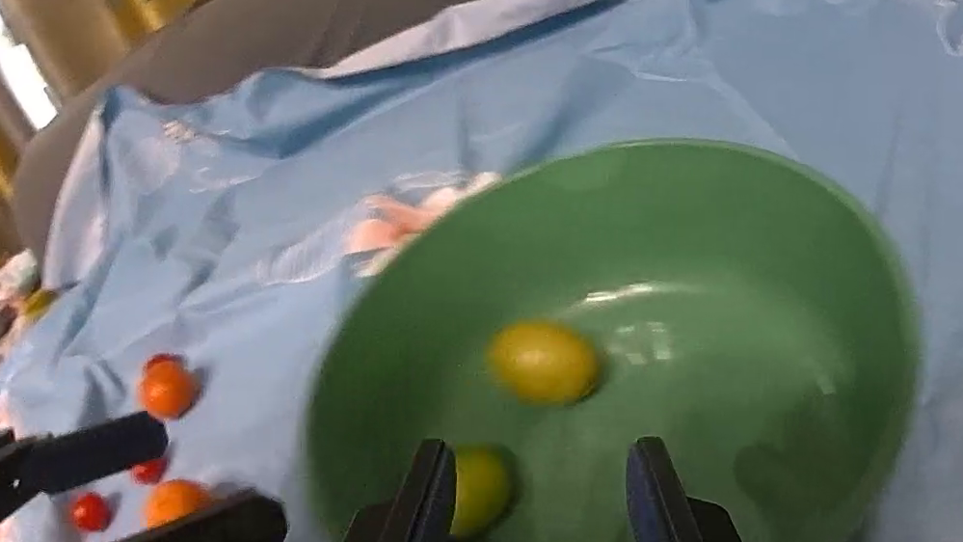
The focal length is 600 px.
Prompt: If I poke the right side of the tomato at column 91, row 512, as seen in the image, does it move closer to the small yellow fruit at column 546, row 364?
Response: No.

Prompt: For a person standing where the camera is and facing the same way, which hand, right or left, is farther from the blue floral cloth at column 898, row 19?
Response: Left.

